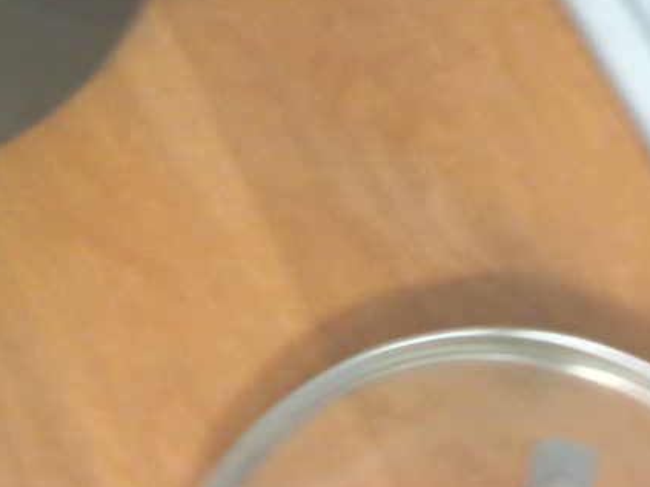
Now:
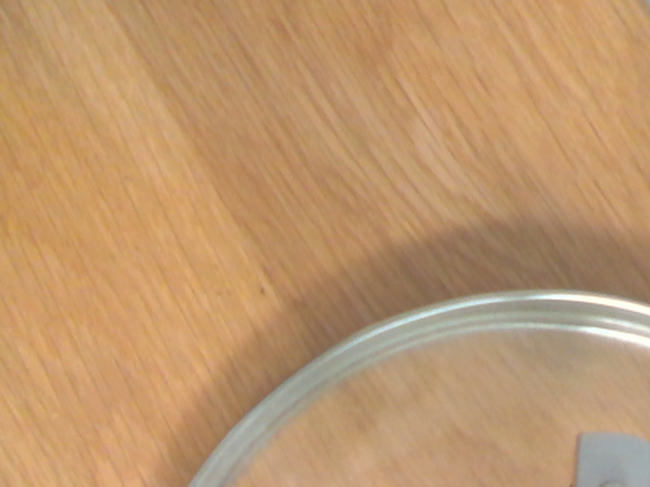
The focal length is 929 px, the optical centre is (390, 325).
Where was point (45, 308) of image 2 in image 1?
[127, 313]
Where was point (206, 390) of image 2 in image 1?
[248, 388]
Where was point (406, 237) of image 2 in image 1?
[417, 279]
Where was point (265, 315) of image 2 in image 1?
[297, 332]
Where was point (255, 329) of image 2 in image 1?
[289, 342]
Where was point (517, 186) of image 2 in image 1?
[510, 247]
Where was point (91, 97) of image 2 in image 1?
[180, 154]
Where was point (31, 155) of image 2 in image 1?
[129, 196]
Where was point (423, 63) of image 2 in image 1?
[442, 146]
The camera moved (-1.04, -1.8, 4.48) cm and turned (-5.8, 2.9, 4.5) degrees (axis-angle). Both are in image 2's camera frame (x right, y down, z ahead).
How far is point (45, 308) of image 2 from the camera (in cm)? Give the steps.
Same point in image 1: (127, 313)
Lens distortion: small
Without the rotation = (127, 313) rotated by (5.8, -2.9, -4.5) degrees = (70, 241)
Disparity in y = 241 - 308 = -67 px
Pixels from centre = 241 - 325 = -84 px
Depth = (focal length * move down - pixels from centre * move ahead) / disparity = (929 * (-1.8) - (-84) * 4.48) / (-67) = (-1672.2 - (-376.32)) / (-67) = -1295.88 / (-67) = 19.3 cm
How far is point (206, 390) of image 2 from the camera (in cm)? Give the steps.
Same point in image 1: (248, 388)
Lens distortion: small
Without the rotation = (248, 388) rotated by (5.8, -2.9, -4.5) degrees = (202, 307)
Disparity in y = 307 - 390 = -83 px
Pixels from centre = 307 - 325 = -18 px
Depth = (focal length * move down - pixels from centre * move ahead) / disparity = (929 * (-1.8) - (-18) * 4.48) / (-83) = (-1672.2 - (-80.64)) / (-83) = -1591.56 / (-83) = 19.2 cm
